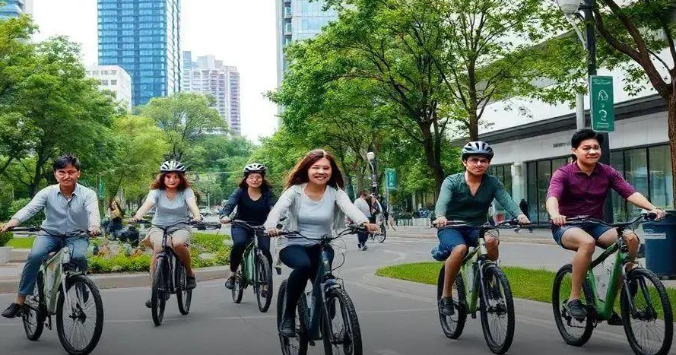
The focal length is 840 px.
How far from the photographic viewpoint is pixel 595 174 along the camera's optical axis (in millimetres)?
7455

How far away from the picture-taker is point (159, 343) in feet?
26.1

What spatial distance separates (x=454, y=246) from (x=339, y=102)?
28.8 meters

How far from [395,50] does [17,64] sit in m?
21.1

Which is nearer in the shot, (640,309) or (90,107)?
(640,309)

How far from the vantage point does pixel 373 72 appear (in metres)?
34.7

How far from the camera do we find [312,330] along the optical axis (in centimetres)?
600

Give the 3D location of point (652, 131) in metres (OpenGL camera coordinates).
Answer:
(11.47, 1.66, -31.46)

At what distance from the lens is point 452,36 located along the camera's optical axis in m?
30.5

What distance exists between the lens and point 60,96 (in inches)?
1726

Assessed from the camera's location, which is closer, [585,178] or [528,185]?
[585,178]

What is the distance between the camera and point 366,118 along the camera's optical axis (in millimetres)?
39130

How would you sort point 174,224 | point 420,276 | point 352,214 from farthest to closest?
point 420,276 > point 174,224 > point 352,214

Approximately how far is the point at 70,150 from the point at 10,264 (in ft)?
92.8

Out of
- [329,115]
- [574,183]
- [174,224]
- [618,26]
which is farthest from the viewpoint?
[329,115]

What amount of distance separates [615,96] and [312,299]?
1130 inches

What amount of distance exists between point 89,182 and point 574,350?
6235 centimetres

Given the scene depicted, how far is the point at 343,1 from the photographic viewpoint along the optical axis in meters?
33.0

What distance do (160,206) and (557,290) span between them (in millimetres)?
4726

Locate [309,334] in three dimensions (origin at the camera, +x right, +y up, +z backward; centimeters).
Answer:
(-21, -114, -608)

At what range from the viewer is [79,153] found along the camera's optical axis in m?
47.6

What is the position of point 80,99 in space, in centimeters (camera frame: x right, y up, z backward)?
(-1426, 435, -4623)

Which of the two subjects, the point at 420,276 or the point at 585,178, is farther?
the point at 420,276
